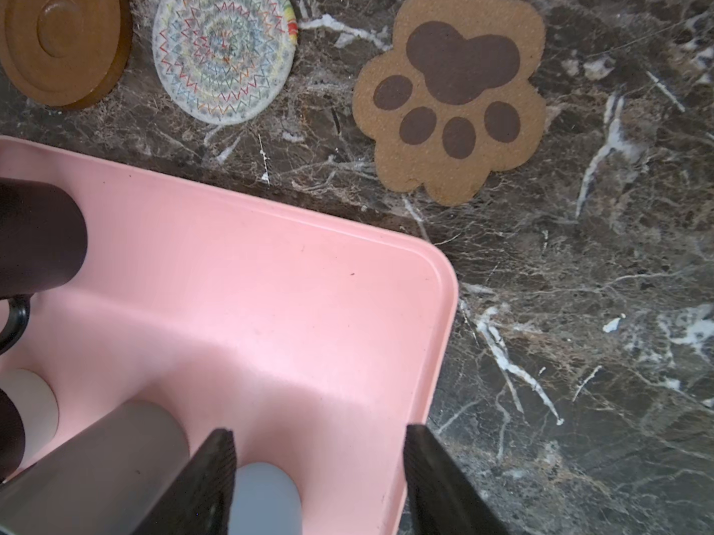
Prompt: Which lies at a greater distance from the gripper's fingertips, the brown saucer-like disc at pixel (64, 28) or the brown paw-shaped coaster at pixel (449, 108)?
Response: brown saucer-like disc

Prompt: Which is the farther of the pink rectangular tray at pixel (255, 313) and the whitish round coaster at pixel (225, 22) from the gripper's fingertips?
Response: whitish round coaster

